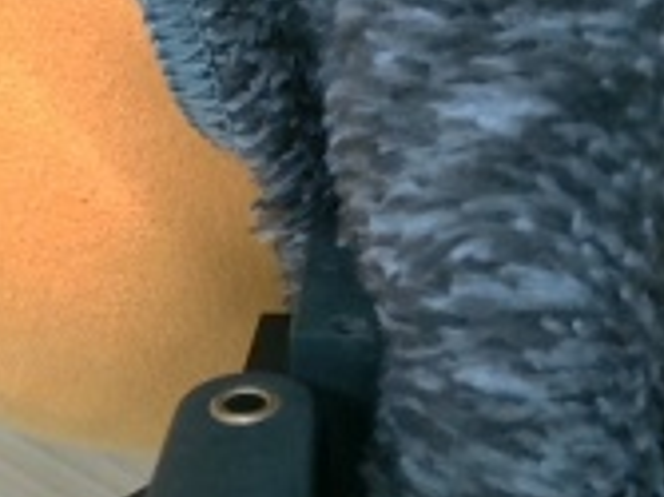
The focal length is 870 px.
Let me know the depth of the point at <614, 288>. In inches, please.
2.7 in.
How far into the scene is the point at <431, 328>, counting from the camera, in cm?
7.1 cm.
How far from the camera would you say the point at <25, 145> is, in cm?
12.4 cm.
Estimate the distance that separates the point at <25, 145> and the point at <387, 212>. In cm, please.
7.1 cm.
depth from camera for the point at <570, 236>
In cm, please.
6.7 cm.
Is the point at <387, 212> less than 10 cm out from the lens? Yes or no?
Yes.
